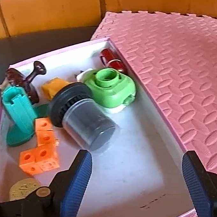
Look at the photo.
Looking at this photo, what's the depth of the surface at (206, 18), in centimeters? around 45.1 cm
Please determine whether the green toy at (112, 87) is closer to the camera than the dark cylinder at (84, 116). no
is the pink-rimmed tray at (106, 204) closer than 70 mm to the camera no
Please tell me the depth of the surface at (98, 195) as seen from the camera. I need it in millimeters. around 173 mm
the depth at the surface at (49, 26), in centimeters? around 59.5 cm
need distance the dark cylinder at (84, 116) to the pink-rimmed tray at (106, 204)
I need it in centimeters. around 8.8 cm
